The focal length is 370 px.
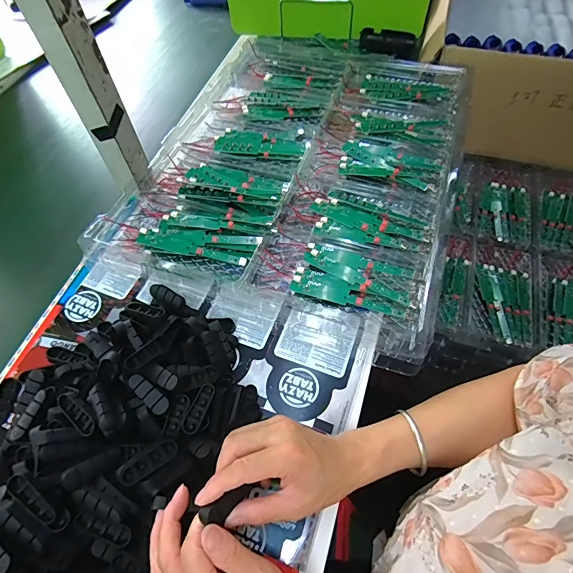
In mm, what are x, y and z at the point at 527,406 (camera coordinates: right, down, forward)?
(209, 104, 319)

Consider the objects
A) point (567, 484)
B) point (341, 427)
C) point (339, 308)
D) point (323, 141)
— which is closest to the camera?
point (567, 484)

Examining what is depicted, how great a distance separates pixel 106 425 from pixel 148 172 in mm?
371

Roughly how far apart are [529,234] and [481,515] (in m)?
0.585

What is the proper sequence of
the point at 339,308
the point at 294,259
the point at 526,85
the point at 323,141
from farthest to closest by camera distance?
the point at 526,85 → the point at 323,141 → the point at 294,259 → the point at 339,308

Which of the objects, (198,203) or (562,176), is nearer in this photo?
(198,203)

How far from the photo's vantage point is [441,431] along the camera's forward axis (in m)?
0.350

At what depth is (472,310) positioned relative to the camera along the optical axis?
0.598 meters

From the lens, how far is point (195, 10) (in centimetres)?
94.4

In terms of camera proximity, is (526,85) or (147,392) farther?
(526,85)

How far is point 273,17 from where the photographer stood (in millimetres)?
798

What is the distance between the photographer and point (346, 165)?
0.549 metres

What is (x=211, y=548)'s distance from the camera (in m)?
0.267

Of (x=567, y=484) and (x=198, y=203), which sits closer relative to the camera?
(x=567, y=484)

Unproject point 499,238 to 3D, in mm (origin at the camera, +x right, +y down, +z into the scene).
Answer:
(383, -86, 664)

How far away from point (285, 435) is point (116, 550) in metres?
0.169

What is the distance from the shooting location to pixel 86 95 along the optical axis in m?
0.422

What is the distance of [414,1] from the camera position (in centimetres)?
73.9

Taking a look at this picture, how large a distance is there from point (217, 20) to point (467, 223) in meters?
0.774

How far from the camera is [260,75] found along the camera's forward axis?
70.1cm

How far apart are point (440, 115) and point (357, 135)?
16.9 cm

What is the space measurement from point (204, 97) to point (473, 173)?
21.56 inches

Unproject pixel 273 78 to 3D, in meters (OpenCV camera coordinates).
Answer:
(-0.025, -0.388, 0.689)
